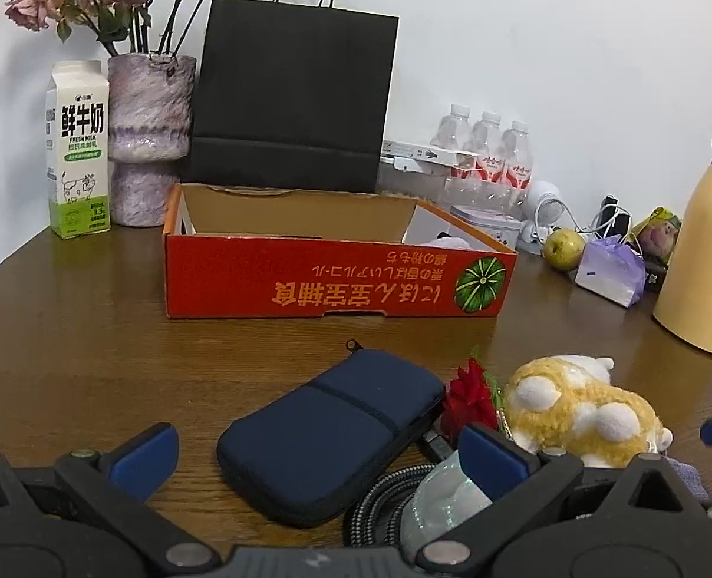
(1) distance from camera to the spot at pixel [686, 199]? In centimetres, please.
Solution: 90.6
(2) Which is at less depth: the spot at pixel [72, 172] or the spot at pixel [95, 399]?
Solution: spot at pixel [95, 399]
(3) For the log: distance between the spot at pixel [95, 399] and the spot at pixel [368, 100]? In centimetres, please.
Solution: 49.4
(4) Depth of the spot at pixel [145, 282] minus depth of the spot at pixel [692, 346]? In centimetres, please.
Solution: -8.6
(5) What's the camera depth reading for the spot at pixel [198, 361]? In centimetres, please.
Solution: 29.3
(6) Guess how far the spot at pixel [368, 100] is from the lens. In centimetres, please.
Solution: 55.9
